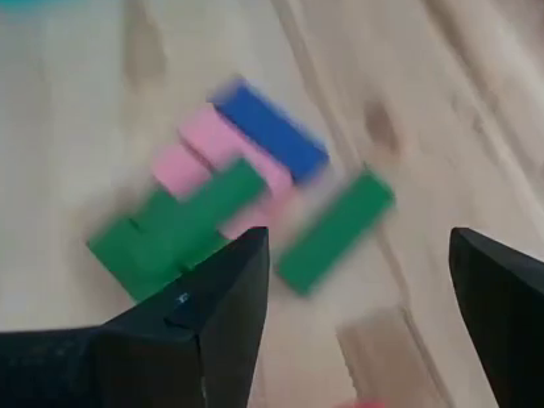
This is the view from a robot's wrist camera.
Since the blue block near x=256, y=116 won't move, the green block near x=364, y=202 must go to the left in the image to meet it.
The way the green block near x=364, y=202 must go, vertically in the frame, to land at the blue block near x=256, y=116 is up.
